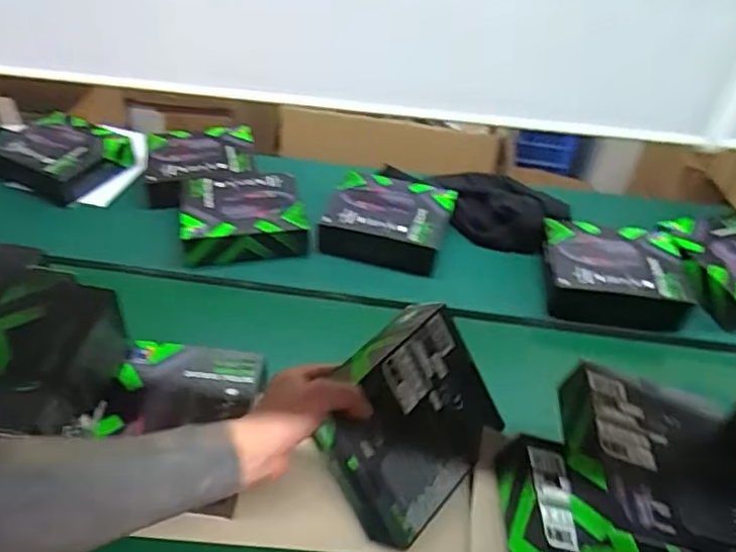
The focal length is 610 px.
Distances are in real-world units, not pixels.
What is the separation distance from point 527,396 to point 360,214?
35.4cm

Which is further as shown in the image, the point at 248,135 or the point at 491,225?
the point at 248,135

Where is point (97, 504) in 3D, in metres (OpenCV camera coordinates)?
(-0.185, 0.156, 0.407)

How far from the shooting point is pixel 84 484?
40.4cm

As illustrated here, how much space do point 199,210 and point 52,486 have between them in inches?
21.80

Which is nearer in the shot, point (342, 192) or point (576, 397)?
point (576, 397)

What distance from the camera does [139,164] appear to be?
106.4cm

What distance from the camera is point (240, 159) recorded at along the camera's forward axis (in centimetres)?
101.4

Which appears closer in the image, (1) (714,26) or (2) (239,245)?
(1) (714,26)

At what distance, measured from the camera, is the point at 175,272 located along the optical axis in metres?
0.866

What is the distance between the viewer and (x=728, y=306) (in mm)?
834

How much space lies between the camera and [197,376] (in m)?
0.691

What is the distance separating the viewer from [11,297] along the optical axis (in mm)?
601

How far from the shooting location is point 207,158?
981 mm

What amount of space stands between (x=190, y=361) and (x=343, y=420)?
264 millimetres

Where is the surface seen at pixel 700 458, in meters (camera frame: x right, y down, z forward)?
(0.313, 0.172, 0.584)

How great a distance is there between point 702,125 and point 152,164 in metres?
0.969

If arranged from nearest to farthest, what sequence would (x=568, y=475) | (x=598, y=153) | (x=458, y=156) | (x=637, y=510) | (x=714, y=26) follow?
1. (x=714, y=26)
2. (x=637, y=510)
3. (x=568, y=475)
4. (x=458, y=156)
5. (x=598, y=153)

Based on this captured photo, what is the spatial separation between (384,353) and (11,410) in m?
0.336

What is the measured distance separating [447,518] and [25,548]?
38.7 centimetres

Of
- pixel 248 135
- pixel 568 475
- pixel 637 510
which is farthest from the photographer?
pixel 248 135

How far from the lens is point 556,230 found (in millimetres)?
905

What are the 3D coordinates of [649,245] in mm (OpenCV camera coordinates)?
(407, -45, 895)
